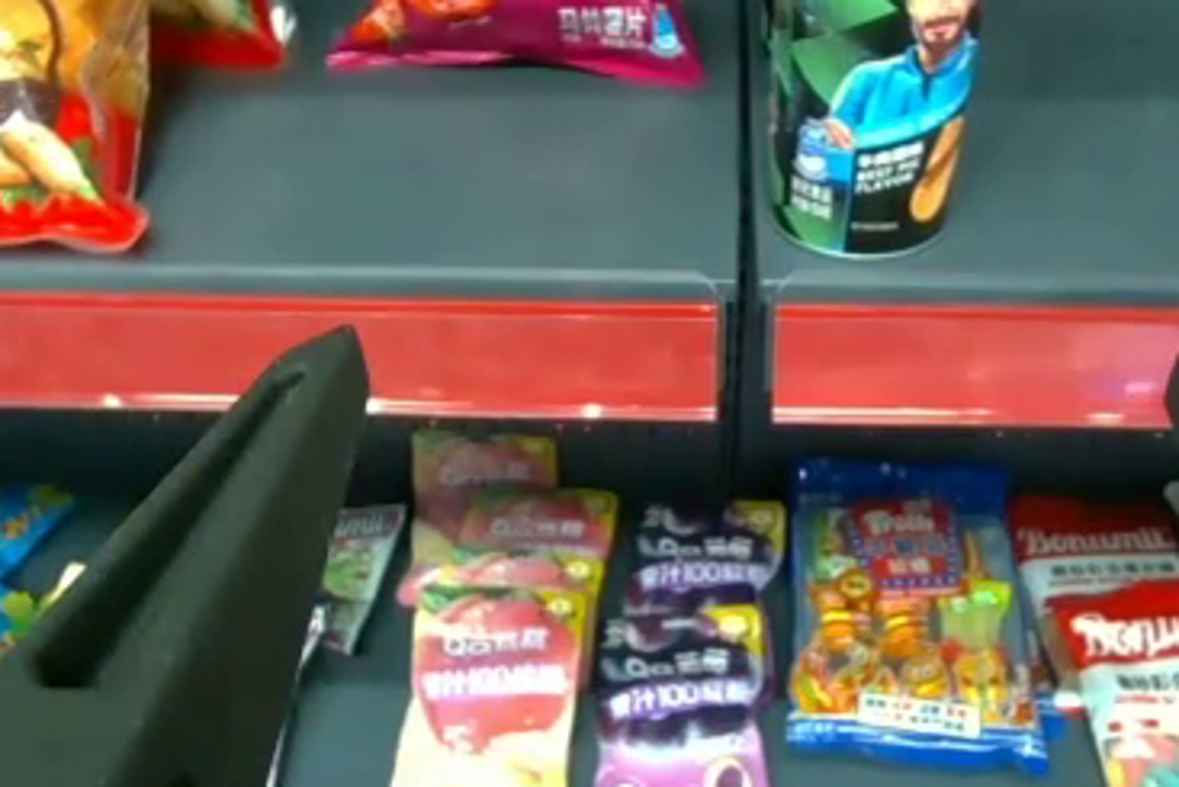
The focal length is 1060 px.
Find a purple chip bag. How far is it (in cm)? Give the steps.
Position in the image: (679, 676)
Opposite edges: (599, 727), (756, 727)
Span in the image = 756 - 599 = 157 px
Real span ≈ 10.1 cm
Depth = focal length × real span / span in the image = 1060 × 10.1 / 157 = 68.2 cm
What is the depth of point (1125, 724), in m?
0.668
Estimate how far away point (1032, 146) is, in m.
0.424
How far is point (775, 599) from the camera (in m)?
0.755
